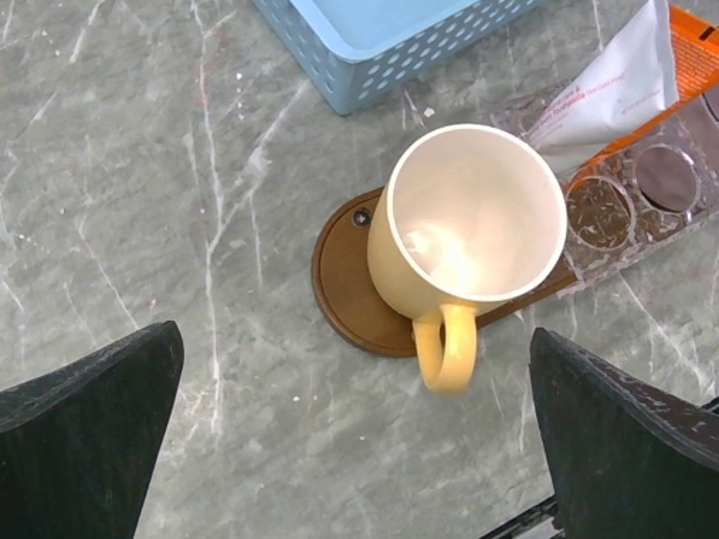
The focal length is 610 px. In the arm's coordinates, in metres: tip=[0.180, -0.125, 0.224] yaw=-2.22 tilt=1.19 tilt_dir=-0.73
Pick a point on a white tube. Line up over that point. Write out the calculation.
White tube: pixel (616, 74)
Spot straight below the gripper: (291, 407)
Error right in the image ≈ 0.114 m
Error up in the image ≈ 0.124 m
Image right, in the arm's axes = (cos(yaw), sin(yaw)) = (cos(-2.22), sin(-2.22)) = (-0.605, -0.797)
Image up, in the arm's axes = (-sin(yaw), cos(yaw)) = (0.797, -0.605)
Move = error right × image right + error up × image up = 0.114 × (-0.605, -0.797) + 0.124 × (0.797, -0.605) = (0.030, -0.166) m
New position = tip + move = (0.180, -0.125) + (0.030, -0.166) = (0.210, -0.291) m
Length of the move = √(0.030² + (-0.166)²) = 0.169 m
Already lined up (within 0.02 m)? 0.169 ≥ 0.02, so no
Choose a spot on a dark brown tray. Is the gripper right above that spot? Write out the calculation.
Dark brown tray: pixel (346, 273)
Spot straight below the gripper: (291, 407)
Error right in the image ≈ 0.026 m
Error up in the image ≈ 0.074 m
Image right, in the arm's axes = (cos(yaw), sin(yaw)) = (cos(-2.22), sin(-2.22)) = (-0.605, -0.797)
Image up, in the arm's axes = (-sin(yaw), cos(yaw)) = (0.797, -0.605)
Move = error right × image right + error up × image up = 0.026 × (-0.605, -0.797) + 0.074 × (0.797, -0.605) = (0.043, -0.065) m
New position = tip + move = (0.180, -0.125) + (0.043, -0.065) = (0.223, -0.190) m
Length of the move = √(0.043² + (-0.065)²) = 0.078 m
Lined up (within 0.02 m)? 0.078 ≥ 0.02, so no
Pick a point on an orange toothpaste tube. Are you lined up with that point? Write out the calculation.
Orange toothpaste tube: pixel (708, 61)
Spot straight below the gripper: (291, 407)
Error right in the image ≈ 0.157 m
Error up in the image ≈ 0.134 m
Image right, in the arm's axes = (cos(yaw), sin(yaw)) = (cos(-2.22), sin(-2.22)) = (-0.605, -0.797)
Image up, in the arm's axes = (-sin(yaw), cos(yaw)) = (0.797, -0.605)
Move = error right × image right + error up × image up = 0.157 × (-0.605, -0.797) + 0.134 × (0.797, -0.605) = (0.012, -0.206) m
New position = tip + move = (0.180, -0.125) + (0.012, -0.206) = (0.192, -0.331) m
Length of the move = √(0.012² + (-0.206)²) = 0.206 m
Lined up (within 0.02 m)? 0.206 ≥ 0.02, so no
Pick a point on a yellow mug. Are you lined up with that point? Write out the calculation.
Yellow mug: pixel (474, 214)
Spot straight below the gripper: (291, 407)
Error right in the image ≈ 0.088 m
Error up in the image ≈ 0.098 m
Image right, in the arm's axes = (cos(yaw), sin(yaw)) = (cos(-2.22), sin(-2.22)) = (-0.605, -0.797)
Image up, in the arm's axes = (-sin(yaw), cos(yaw)) = (0.797, -0.605)
Move = error right × image right + error up × image up = 0.088 × (-0.605, -0.797) + 0.098 × (0.797, -0.605) = (0.025, -0.129) m
New position = tip + move = (0.180, -0.125) + (0.025, -0.129) = (0.205, -0.254) m
Length of the move = √(0.025² + (-0.129)²) = 0.131 m
Lined up (within 0.02 m)? 0.131 ≥ 0.02, so no
